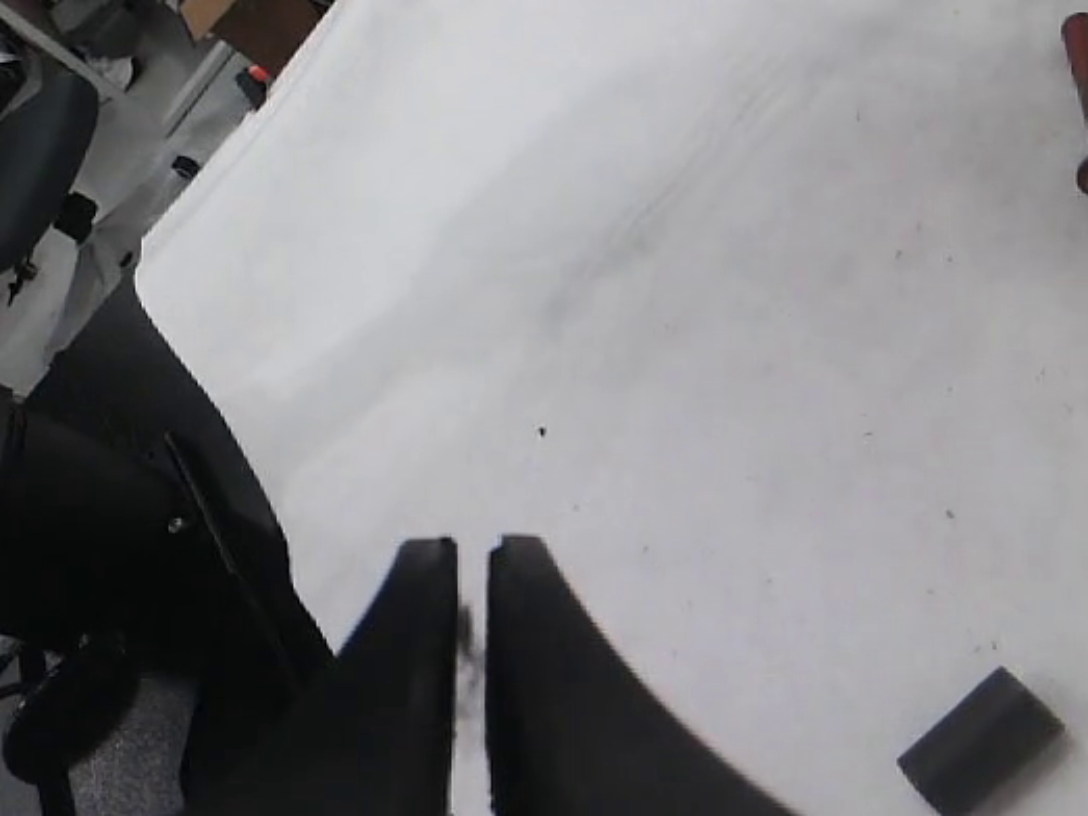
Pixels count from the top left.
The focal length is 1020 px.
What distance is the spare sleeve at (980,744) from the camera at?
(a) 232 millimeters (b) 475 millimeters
a

